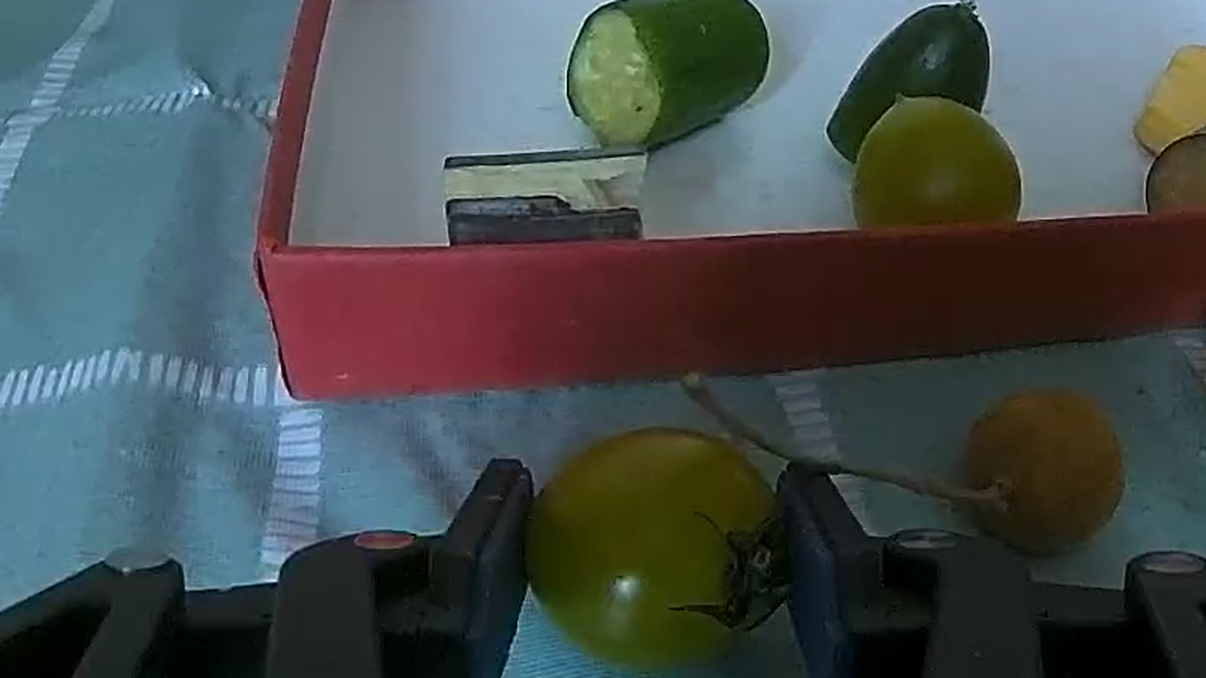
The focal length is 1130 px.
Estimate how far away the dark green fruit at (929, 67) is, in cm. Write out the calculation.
Actual size ≈ 3.8 cm
Opposite edges: (837, 105), (989, 44)
Size in the image = √((989 − 837)² + (105 − 44)²) = 164 px
Distance from the camera = focal length × actual size ÷ size in the image = 1130 × 3.8 ÷ 164 = 26.2 cm
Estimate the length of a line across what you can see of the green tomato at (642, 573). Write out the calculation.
Actual size ≈ 3.1 cm
Opposite edges: (627, 668), (667, 427)
Size in the image = √((667 − 627)² + (668 − 427)²) = 244 px
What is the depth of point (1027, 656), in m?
0.079
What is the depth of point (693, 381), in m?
0.199
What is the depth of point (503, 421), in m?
0.194
